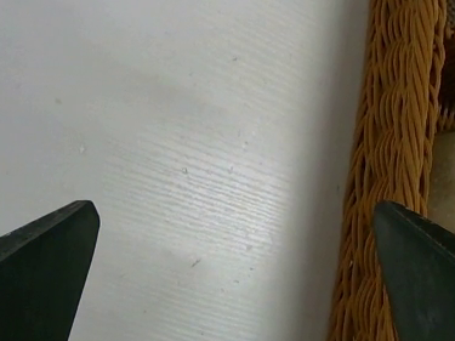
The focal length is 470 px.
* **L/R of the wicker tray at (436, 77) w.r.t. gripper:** right
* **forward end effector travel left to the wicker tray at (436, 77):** 0.097 m
